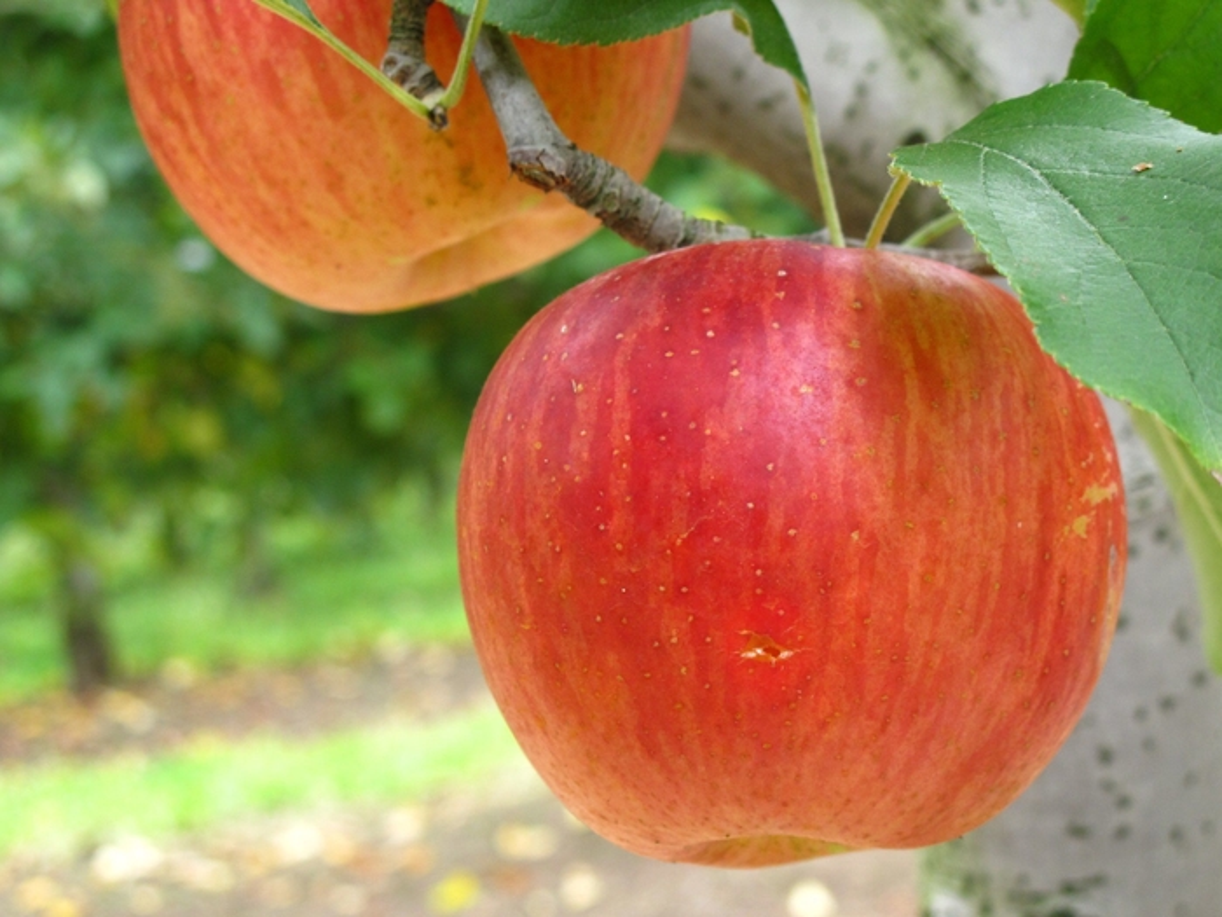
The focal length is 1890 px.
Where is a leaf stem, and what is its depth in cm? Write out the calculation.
Position in the image: (819, 166)
Endpoints: (800, 82), (838, 247)
Size in the image = sqrt((838 - 800)^2 + (247 - 82)^2) = 169 px
Real size: about 2.2 cm
Distance from the camera = focal length * real size / size in the image = 1890 * 2.2 / 169 = 24.6 cm
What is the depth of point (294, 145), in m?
0.260
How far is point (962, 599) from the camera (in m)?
0.217
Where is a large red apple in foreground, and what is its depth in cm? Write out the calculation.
Position in the image: (788, 551)
Endpoints: (463, 530), (1123, 572)
Size in the image = sqrt((1123 - 463)^2 + (572 - 530)^2) = 661 px
Real size: about 7.7 cm
Distance from the camera = focal length * real size / size in the image = 1890 * 7.7 / 661 = 22.0 cm
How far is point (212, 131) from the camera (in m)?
0.262
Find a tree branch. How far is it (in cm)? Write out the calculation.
Position in the image: (576, 163)
Endpoints: (388, 53), (985, 273)
Size in the image = sqrt((985 - 388)^2 + (273 - 53)^2) = 636 px
Real size: about 8.0 cm
Distance from the camera = focal length * real size / size in the image = 1890 * 8.0 / 636 = 23.8 cm
